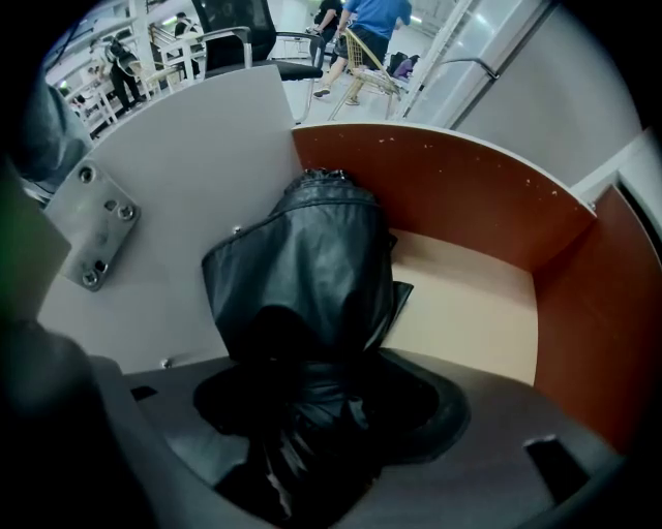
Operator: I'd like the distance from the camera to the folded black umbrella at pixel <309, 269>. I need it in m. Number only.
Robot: 0.083
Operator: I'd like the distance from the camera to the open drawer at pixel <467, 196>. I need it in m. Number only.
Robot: 0.087
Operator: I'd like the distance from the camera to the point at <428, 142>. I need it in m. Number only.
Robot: 0.072
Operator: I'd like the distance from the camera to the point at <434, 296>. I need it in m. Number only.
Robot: 0.109
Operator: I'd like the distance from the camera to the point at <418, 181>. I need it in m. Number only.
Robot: 0.098
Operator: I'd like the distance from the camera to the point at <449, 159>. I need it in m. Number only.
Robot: 0.074
